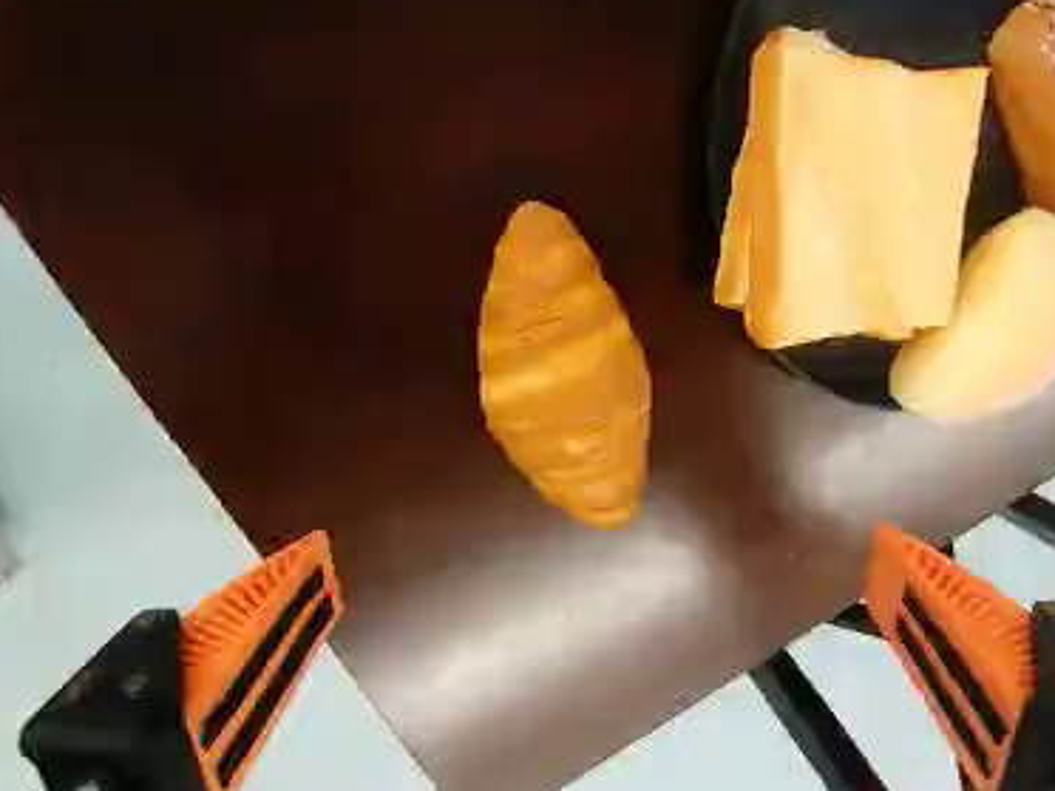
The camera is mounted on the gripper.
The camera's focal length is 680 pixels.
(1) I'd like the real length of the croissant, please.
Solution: close to 4.8 inches
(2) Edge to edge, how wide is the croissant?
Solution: About 2.6 inches, judging by the image.
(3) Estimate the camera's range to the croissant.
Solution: It's about 10.0 inches away.
